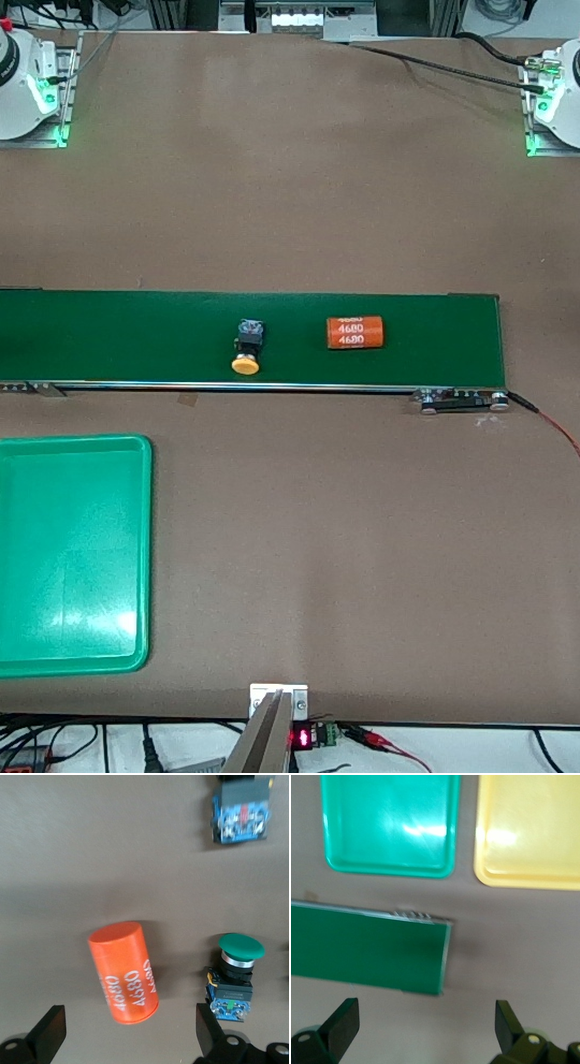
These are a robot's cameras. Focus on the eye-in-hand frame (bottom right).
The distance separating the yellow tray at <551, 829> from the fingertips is 42.7 cm.
